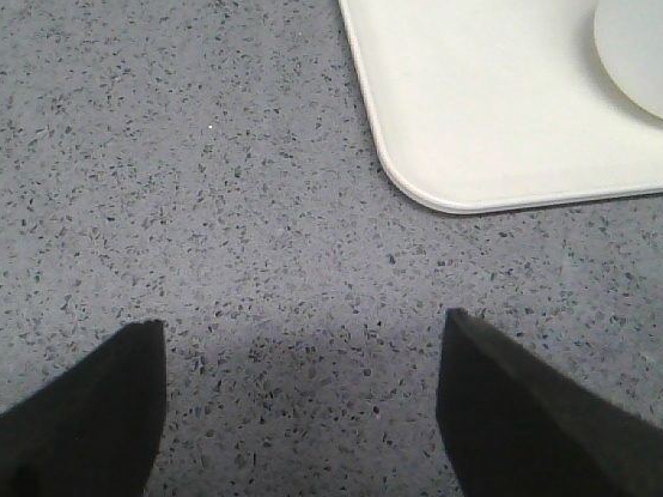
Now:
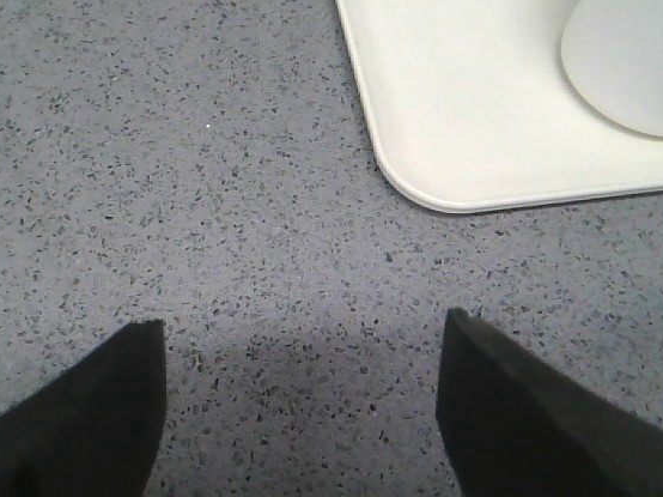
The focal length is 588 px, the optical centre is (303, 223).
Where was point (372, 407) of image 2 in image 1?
[376, 410]
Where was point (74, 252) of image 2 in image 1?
[76, 253]
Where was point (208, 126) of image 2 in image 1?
[211, 127]
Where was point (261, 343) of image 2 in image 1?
[264, 345]
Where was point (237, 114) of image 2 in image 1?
[239, 114]
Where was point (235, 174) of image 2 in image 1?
[237, 175]
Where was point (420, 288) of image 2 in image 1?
[424, 289]
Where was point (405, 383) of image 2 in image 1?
[408, 386]
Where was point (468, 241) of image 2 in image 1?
[471, 242]
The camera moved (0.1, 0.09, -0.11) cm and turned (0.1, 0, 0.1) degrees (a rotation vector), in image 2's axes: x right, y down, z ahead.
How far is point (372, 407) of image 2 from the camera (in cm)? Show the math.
In image 1: (376, 410)
Lens distortion: small
Without the rotation = (376, 410) rotated by (-0.1, 0, -0.1) degrees = (376, 411)
Shift in x = 376 - 372 = 4 px, too small to triangulate
Depth ≈ 21.4 cm
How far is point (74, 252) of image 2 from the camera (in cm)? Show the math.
In image 1: (76, 253)
Lens distortion: small
Without the rotation = (76, 253) rotated by (-0.1, 0, -0.1) degrees = (76, 254)
Shift in x = 76 - 74 = 2 px, too small to triangulate
Depth ≈ 23.1 cm
